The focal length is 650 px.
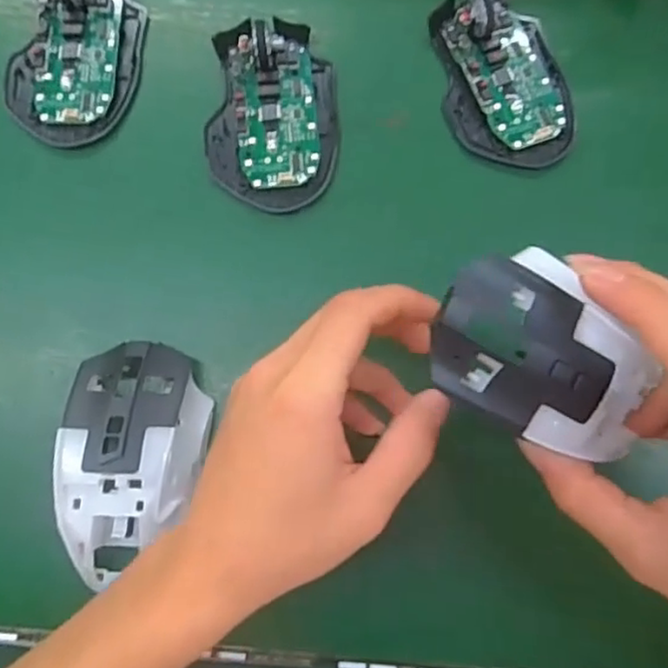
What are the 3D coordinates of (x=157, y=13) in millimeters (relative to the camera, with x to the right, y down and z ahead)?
(-108, -200, 385)

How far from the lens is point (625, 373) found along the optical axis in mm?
239

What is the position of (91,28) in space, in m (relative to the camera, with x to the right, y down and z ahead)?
(-0.144, -0.185, 0.375)

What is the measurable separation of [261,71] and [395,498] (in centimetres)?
24.6

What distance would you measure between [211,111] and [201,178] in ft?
0.138

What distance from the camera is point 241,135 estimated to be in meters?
0.360

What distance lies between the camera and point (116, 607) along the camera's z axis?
0.264 meters

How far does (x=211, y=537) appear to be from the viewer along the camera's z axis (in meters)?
0.250

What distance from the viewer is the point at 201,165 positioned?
36.5 cm

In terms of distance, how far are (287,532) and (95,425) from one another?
11.8cm

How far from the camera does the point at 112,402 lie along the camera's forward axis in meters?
0.315

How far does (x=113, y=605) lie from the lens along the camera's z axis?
0.268 meters

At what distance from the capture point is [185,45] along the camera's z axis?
379 mm

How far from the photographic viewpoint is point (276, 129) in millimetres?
361

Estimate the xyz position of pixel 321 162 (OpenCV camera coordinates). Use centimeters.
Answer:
(-0.6, -10.1, 36.2)

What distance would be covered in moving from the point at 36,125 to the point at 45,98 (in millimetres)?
16
